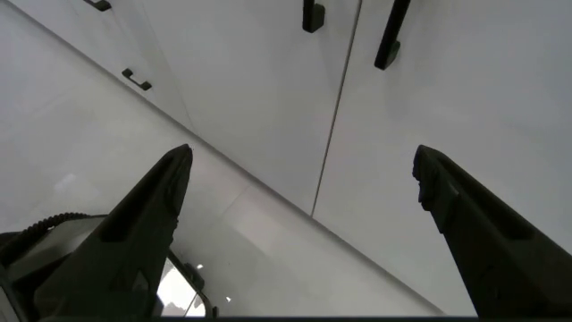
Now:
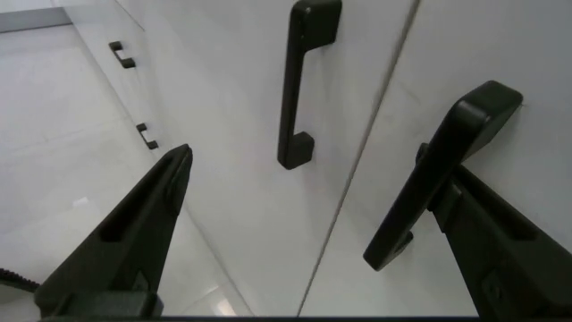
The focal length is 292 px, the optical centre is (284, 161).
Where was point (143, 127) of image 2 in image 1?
[129, 72]
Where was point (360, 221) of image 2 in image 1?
[364, 50]
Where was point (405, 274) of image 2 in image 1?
[396, 70]
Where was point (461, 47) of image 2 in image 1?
out of view
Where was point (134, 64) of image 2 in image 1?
[110, 6]
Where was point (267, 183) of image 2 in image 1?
[287, 61]
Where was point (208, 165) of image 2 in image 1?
[221, 76]
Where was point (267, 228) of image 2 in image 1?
[289, 102]
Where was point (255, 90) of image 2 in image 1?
out of view
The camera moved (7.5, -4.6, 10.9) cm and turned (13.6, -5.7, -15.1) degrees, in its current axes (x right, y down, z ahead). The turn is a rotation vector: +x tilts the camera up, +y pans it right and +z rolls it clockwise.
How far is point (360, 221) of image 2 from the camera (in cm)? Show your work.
In image 1: (364, 50)
Lens distortion: small
Corrected for the turn = (364, 50) rotated by (-13.6, 5.7, 15.1) degrees = (408, 148)
Shift in y = 148 - 221 = -73 px
Pixels from centre = 148 - 161 = -13 px
Depth = (focal length × move down - pixels from centre × move ahead) / shift = (292 × (-4.6) - (-13) × 10.9) / (-73) = (-1343.2 - (-141.7)) / (-73) = -1201.5 / (-73) = 16.5 cm
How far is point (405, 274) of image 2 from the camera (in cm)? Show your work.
In image 1: (396, 70)
Lens distortion: small
Corrected for the turn = (396, 70) rotated by (-13.6, 5.7, 15.1) degrees = (438, 175)
Shift in y = 175 - 274 = -99 px
Pixels from centre = 175 - 161 = 14 px
Depth = (focal length × move down - pixels from centre × move ahead) / shift = (292 × (-4.6) - 14 × 10.9) / (-99) = (-1343.2 - 152.6) / (-99) = -1495.8 / (-99) = 15.1 cm
